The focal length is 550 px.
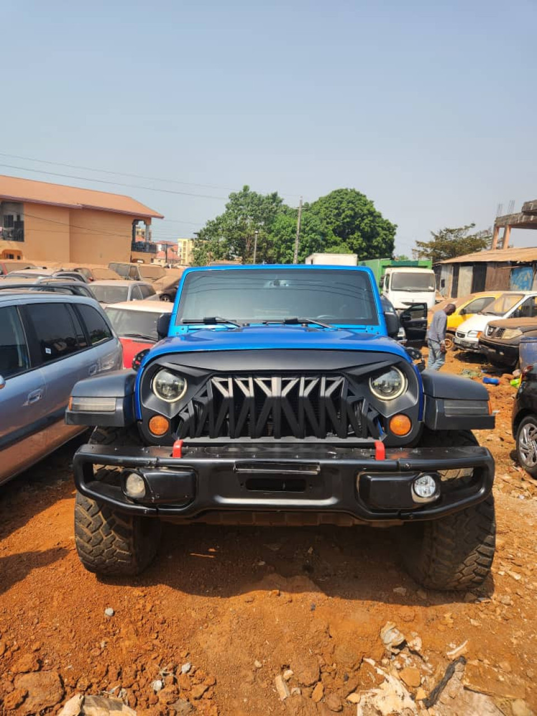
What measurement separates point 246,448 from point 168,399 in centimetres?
51

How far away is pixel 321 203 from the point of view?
56.9 meters

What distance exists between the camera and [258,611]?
9.84 ft

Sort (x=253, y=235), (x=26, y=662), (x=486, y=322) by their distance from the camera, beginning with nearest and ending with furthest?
(x=26, y=662), (x=486, y=322), (x=253, y=235)

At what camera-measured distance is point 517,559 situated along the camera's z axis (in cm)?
370

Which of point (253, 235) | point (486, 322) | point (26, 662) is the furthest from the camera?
point (253, 235)

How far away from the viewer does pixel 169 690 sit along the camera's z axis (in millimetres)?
2453

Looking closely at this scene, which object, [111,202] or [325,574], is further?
[111,202]

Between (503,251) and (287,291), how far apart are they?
28.0m

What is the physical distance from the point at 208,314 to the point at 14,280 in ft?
20.0

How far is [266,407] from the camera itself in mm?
2691

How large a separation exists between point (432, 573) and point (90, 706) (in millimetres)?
1836

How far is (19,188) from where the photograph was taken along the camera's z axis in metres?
39.6

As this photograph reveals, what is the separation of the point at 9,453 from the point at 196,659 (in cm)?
212

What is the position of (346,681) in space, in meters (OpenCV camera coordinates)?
(0.36, 1.49, 2.53)

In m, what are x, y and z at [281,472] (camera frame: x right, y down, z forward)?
(0.06, 0.53, 2.53)

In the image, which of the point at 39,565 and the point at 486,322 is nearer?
the point at 39,565

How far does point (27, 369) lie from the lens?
435 centimetres

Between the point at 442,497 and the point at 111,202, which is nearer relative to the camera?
the point at 442,497

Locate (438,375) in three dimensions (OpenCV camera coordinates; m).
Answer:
(0.94, 0.09, 3.04)

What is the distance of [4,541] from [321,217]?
175ft

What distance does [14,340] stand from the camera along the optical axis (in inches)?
171

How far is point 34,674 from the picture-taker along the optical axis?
2.46 meters
